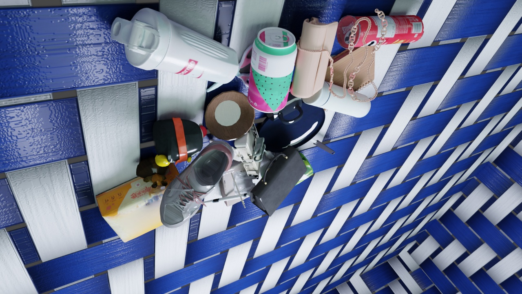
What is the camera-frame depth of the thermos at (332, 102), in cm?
97.4
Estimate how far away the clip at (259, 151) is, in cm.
92.4
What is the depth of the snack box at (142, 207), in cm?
91.9
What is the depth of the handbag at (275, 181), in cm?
101.0
